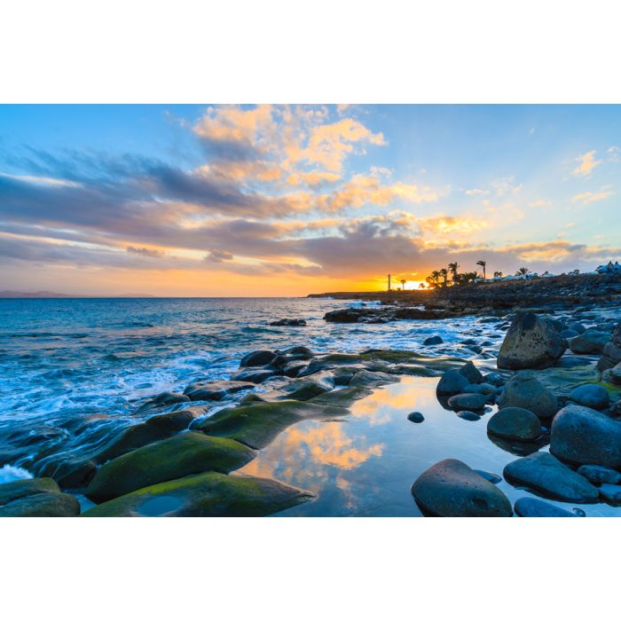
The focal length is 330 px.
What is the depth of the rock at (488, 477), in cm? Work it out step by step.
Endpoints: (476, 469), (499, 483)
True span ≈ 31.7 cm
Apparent span = √((499 − 476)² + (483 − 469)²) = 27 px
Distance from the camera = focal length × true span ÷ apparent span = 330 × 31.7 ÷ 27 = 387.4 cm
